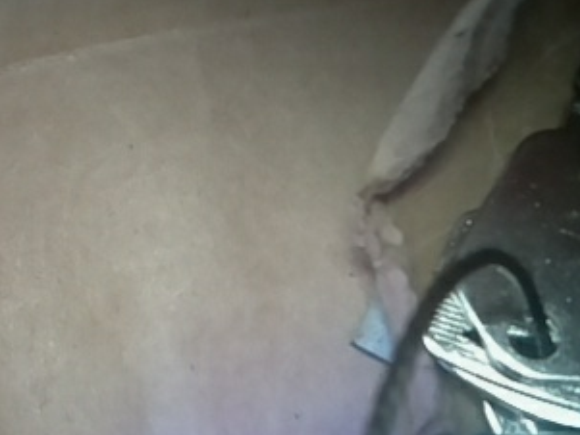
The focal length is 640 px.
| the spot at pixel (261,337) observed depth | 7 centimeters |
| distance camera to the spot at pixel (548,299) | 7 centimeters |
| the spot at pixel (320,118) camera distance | 8 centimeters |
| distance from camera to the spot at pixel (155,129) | 8 centimeters |
